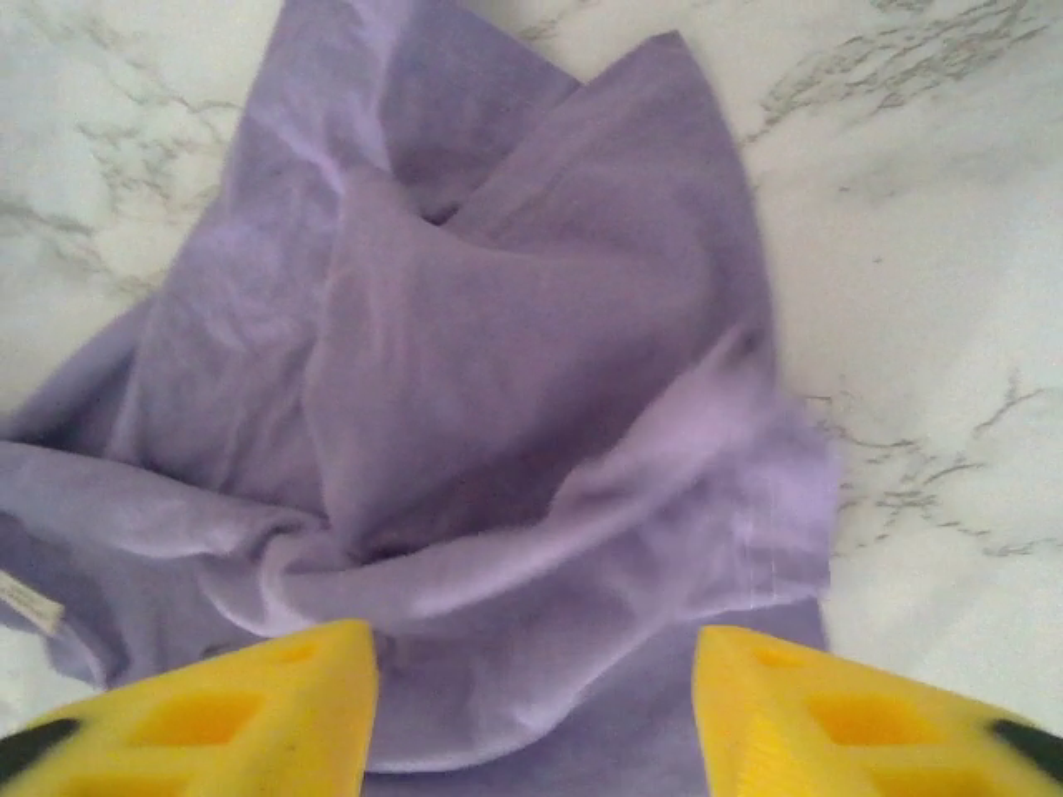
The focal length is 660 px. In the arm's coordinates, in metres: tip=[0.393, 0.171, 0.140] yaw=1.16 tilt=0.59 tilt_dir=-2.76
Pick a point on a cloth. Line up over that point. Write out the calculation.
Cloth: pixel (440, 389)
Spot straight below the gripper: (686, 528)
Offset right in the picture ≈ -0.081 m
Offset up in the picture ≈ 0.038 m
Picture right, in the arm's axes = (cos(yaw), sin(yaw)) = (cos(1.16), sin(1.16)) = (0.399, 0.917)
Picture up, in the arm's axes = (-sin(yaw), cos(yaw)) = (-0.917, 0.399)
Move = offset right * picture right + offset up * picture up = -0.081 * (0.399, 0.917) + 0.038 * (-0.917, 0.399) = (-0.067, -0.059) m
Goal = tip + move = (0.393, 0.171) + (-0.067, -0.059) = (0.326, 0.112) m
Length of the move = sqrt((-0.067)^2 + (-0.059)^2) = 0.089 m
Lined up before the move (within 0.02 m)? 0.089 >= 0.02, so no
